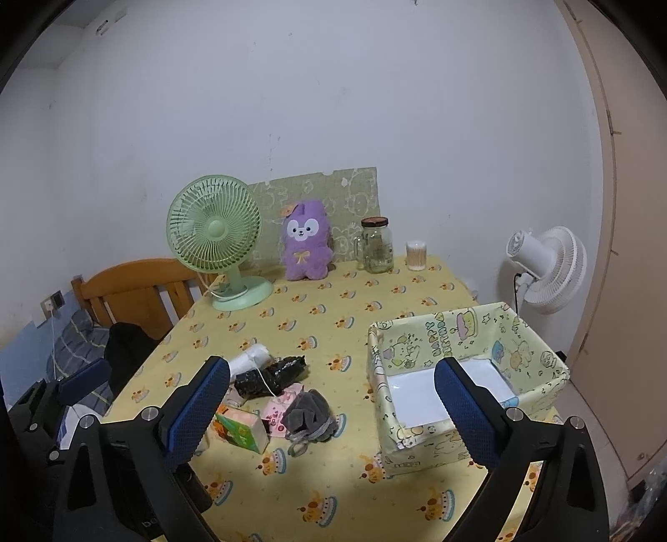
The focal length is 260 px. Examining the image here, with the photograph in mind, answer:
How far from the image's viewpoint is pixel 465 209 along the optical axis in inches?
27.72

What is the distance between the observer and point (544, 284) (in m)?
0.57

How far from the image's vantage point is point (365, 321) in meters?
0.48

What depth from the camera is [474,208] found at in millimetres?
700

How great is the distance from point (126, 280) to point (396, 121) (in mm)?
1139

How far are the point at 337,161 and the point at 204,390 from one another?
710 millimetres

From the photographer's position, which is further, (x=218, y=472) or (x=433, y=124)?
(x=433, y=124)

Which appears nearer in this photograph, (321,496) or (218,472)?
(321,496)

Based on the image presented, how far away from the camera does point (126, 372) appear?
2.080ft

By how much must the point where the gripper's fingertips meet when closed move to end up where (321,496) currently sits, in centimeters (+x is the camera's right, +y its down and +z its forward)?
(-1.1, 17.6, 6.9)

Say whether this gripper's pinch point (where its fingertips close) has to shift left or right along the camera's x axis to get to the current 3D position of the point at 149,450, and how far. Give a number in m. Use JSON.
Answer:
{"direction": "left", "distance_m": 0.052}

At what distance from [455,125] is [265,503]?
0.93 meters

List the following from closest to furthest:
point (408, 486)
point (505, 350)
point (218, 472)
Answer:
1. point (408, 486)
2. point (218, 472)
3. point (505, 350)

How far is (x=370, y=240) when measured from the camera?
0.65 m

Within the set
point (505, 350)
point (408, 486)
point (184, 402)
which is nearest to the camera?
point (184, 402)

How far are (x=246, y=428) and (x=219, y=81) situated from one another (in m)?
0.88

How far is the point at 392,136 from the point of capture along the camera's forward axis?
0.63 m

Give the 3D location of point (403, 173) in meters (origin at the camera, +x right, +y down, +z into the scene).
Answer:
(0.210, -0.329, 0.674)

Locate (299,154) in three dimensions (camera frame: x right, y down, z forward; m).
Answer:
(-0.091, -0.379, 0.661)

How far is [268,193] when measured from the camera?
0.71 m

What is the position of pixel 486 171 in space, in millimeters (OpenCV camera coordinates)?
(489, -364, 645)

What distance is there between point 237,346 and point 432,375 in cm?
35.0

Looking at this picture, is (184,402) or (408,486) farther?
(408,486)

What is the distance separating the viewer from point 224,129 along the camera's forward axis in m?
0.62

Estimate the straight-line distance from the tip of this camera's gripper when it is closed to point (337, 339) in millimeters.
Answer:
321

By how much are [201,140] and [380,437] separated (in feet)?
2.82

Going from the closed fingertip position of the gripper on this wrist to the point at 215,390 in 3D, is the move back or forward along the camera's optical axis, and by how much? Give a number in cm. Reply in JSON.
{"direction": "back", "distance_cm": 3.6}
